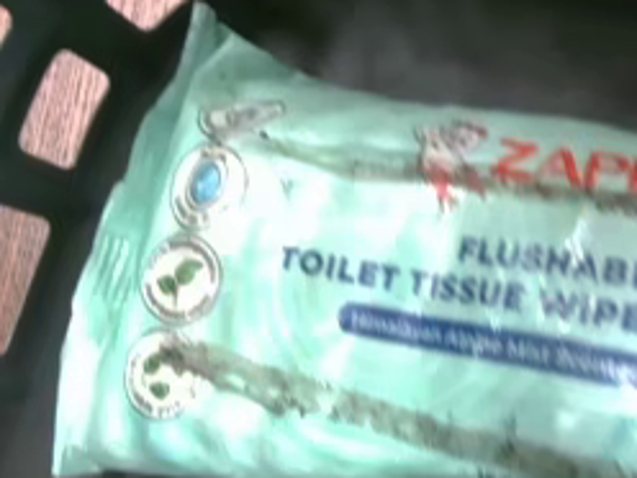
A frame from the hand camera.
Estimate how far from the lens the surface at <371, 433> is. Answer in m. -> ~0.125m
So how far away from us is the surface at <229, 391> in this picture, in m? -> ~0.135m
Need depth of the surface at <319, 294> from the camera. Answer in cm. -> ~13.1cm
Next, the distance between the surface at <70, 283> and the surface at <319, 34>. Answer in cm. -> ~6.7cm
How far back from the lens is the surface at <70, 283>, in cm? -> ~16.8cm
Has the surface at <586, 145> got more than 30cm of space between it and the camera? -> no
